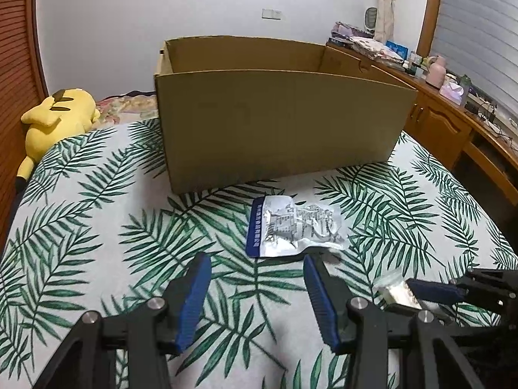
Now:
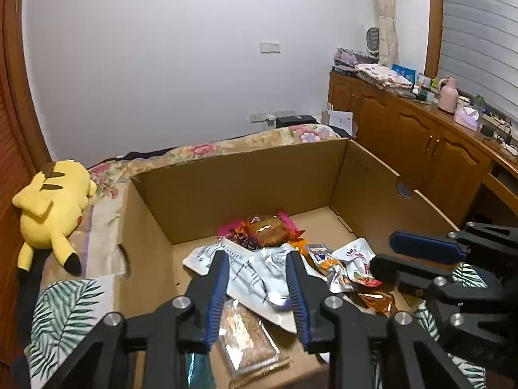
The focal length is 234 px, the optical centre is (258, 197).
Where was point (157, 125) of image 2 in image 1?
hidden
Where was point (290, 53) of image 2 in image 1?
[290, 21]
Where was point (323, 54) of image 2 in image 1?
[322, 25]
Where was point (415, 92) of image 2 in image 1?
[405, 66]
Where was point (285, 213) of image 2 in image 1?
hidden
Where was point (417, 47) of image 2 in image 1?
[412, 28]
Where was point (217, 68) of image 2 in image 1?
[220, 28]
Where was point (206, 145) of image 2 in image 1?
hidden
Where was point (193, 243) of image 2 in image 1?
hidden
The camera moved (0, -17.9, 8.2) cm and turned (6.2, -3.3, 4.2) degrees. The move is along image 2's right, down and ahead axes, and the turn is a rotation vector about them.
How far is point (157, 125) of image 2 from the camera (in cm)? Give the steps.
In image 1: hidden, so can't triangulate
Depth by eye ~ 166.9 cm
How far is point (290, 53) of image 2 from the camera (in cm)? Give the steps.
In image 1: (290, 21)
Lens distortion: too large to triangulate
Depth by eye ~ 165.9 cm
